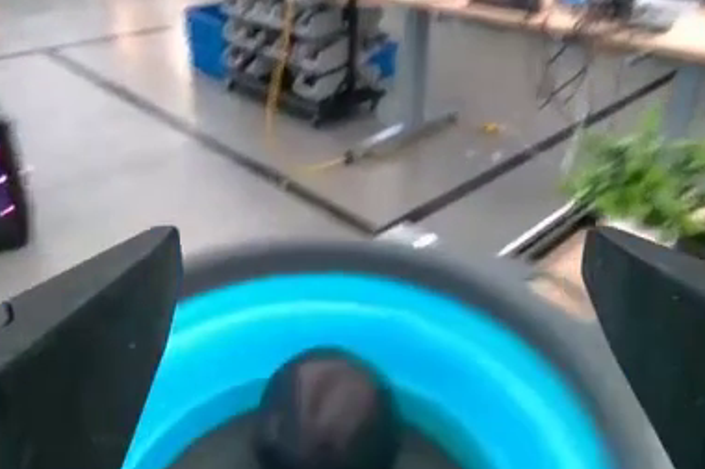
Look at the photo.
The camera sees the dark ball at a depth of 0.21 m.
In the gripper's frame, the dark ball sits relative to its pointing line, up or down, at 0.11 m down.
Relative to the end effector, the dark ball falls on the left.
